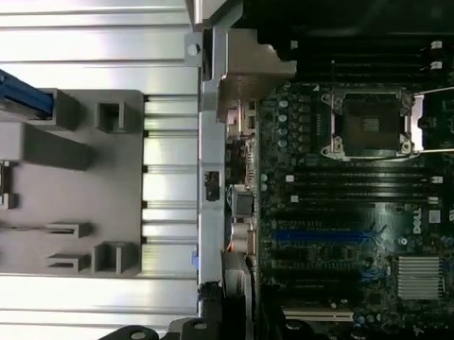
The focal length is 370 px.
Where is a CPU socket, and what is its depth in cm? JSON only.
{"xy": [369, 118], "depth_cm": 38.5}
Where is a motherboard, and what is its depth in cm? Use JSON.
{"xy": [382, 176], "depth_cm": 38.5}
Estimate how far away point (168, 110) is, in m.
0.413
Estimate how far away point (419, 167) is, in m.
0.383
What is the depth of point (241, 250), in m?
0.156
